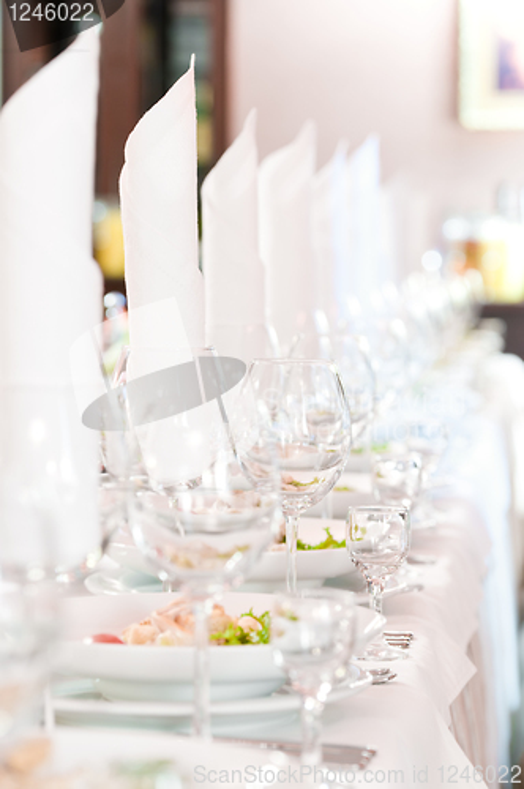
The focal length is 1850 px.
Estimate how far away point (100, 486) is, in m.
1.05
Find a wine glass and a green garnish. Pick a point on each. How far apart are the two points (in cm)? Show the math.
Wine glass: pixel (199, 485), depth: about 110.5 cm
Green garnish: pixel (319, 545), depth: about 142.8 cm
Difference across the image: about 10.3 cm
Depth difference = 142.8 - 110.5 = 32.3 cm
Distance = sqrt(difference across the image^2 + depth difference^2) = sqrt(10.3^2 + 32.3^2) = 33.9 cm
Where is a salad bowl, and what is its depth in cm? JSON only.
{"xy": [169, 658], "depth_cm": 107.9}
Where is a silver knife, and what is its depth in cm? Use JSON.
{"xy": [295, 750], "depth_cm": 104.8}
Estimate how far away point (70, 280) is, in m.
1.27
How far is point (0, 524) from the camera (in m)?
0.98
